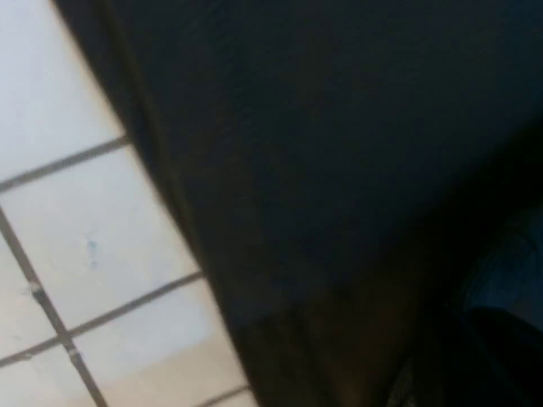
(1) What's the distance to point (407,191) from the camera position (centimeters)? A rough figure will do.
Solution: Somewhere near 15 cm.
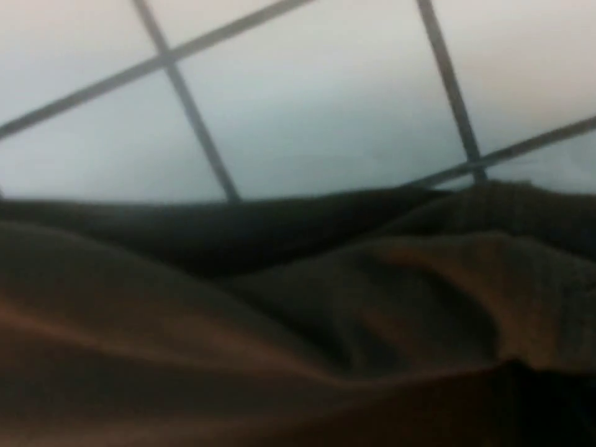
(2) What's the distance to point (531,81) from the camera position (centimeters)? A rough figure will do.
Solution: Somewhere near 10 cm.
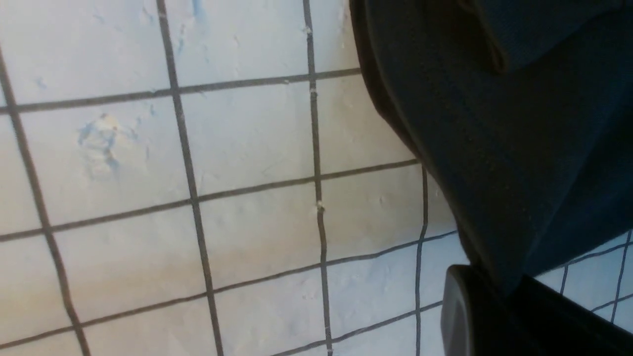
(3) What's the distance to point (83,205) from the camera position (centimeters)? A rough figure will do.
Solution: Somewhere near 15 cm.
